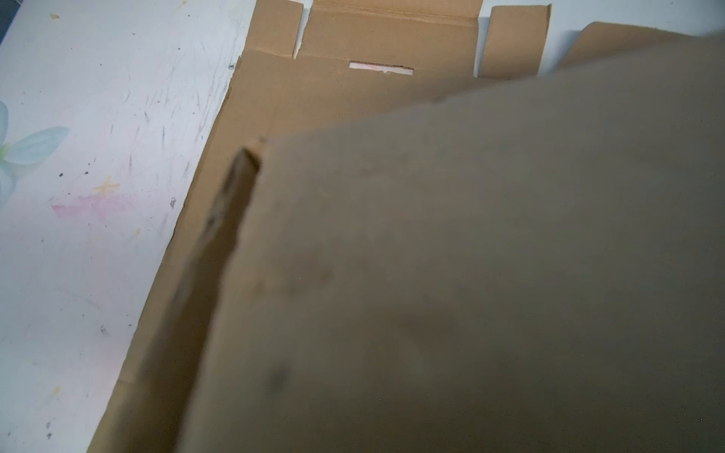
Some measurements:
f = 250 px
Please compute the straight-line distance between the spot at pixel (x=69, y=270) and the spot at pixel (x=159, y=166). (in m) No need to be exact. Answer in a sentence.
=> Measured in 3D, the distance from the spot at pixel (x=69, y=270) to the spot at pixel (x=159, y=166) is 0.10 m.
How far back from the lens is the spot at pixel (x=64, y=173), in m? No need to be exact. Tell me briefly.
=> The depth of the spot at pixel (x=64, y=173) is 0.23 m.
Give me the depth of the spot at pixel (x=226, y=22). (in m) No need to be exact. Answer in a sentence.
=> The distance from the camera to the spot at pixel (x=226, y=22) is 0.25 m.
How far back from the lens is the spot at pixel (x=417, y=81), in m? No need to be exact. Tell me briefly.
=> The depth of the spot at pixel (x=417, y=81) is 0.21 m.
Find the distance between the spot at pixel (x=64, y=173) and the spot at pixel (x=226, y=22). (in m) No need to be exact. Answer in a sentence.
=> A straight line from the spot at pixel (x=64, y=173) to the spot at pixel (x=226, y=22) would be 0.20 m long.
Need depth of the spot at pixel (x=159, y=166) from the camera. (in m) No need to be exact. Answer in a sentence.
=> The spot at pixel (x=159, y=166) lies at roughly 0.22 m from the camera.
Is the spot at pixel (x=69, y=270) more distant from the camera than 0.5 m? Return a boolean.
=> False
What's the depth of the spot at pixel (x=654, y=22) in this frame, in m? No need to be exact. Answer in a sentence.
=> Relative to the camera, the spot at pixel (x=654, y=22) sits at a depth of 0.21 m.
